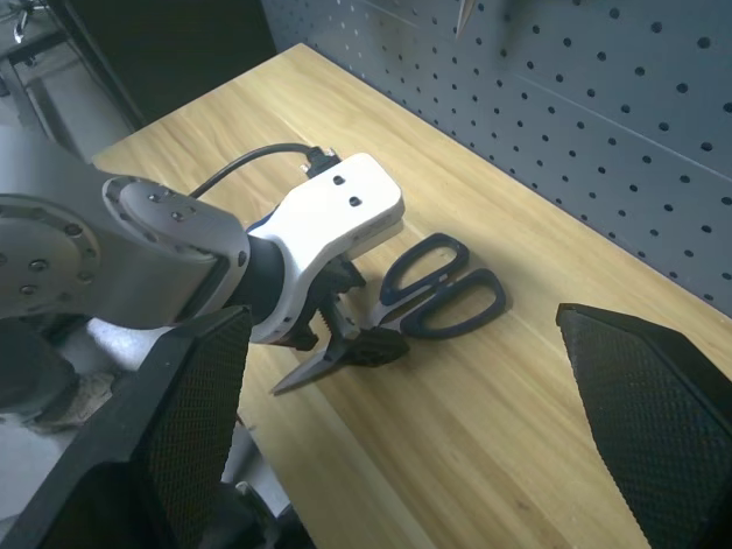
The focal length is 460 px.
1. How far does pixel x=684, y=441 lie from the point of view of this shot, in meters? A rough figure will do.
approx. 0.07 meters
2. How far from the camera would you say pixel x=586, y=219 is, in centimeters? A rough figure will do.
approx. 34 centimeters
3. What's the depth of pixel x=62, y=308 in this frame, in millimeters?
approx. 172 millimeters
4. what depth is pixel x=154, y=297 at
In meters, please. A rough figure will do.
approx. 0.19 meters
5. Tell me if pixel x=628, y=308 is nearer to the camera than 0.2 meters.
no
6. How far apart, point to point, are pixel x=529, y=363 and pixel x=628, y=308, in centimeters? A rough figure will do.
approx. 8 centimeters
